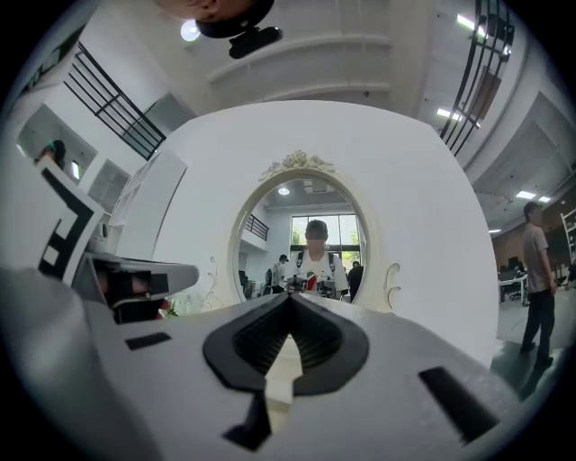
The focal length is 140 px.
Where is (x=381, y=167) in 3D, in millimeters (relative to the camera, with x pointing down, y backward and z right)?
(-239, -454, 368)

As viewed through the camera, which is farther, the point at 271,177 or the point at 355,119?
the point at 355,119

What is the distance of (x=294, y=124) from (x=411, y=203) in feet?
2.476

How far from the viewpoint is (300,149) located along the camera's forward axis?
0.533 m

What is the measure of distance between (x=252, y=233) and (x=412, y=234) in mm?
556

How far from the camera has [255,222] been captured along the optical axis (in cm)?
52.7

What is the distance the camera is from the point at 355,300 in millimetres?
322

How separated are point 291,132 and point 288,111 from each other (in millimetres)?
374

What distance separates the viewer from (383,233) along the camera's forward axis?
0.350m

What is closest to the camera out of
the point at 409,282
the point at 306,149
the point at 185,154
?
the point at 409,282

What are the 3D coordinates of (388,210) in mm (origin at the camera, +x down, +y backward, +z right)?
(-57, -382, 323)

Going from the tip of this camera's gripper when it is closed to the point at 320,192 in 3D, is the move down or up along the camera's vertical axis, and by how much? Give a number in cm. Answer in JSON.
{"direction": "up", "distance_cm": 19.1}

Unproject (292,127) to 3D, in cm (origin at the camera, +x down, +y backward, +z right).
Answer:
(-60.4, -70.5, 1.8)

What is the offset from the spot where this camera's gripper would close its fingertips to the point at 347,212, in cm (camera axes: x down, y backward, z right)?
(-10.4, -33.7, 21.0)

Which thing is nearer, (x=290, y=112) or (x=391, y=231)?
(x=391, y=231)

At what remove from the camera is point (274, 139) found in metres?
0.687

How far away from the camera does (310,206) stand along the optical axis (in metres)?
0.497

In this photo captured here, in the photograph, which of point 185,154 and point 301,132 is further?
point 185,154

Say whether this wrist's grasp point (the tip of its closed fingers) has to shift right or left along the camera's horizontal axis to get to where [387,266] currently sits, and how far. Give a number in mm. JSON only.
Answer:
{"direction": "right", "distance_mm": 274}

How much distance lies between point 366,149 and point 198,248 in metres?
0.871

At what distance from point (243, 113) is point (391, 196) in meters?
1.458

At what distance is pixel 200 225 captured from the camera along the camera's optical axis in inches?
22.78

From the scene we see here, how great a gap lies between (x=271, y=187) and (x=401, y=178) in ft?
1.758

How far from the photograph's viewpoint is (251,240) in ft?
1.639

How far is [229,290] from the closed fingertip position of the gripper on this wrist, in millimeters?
392

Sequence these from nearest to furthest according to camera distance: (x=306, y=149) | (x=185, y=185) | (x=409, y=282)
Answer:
(x=409, y=282), (x=306, y=149), (x=185, y=185)

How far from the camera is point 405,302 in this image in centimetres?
27.2
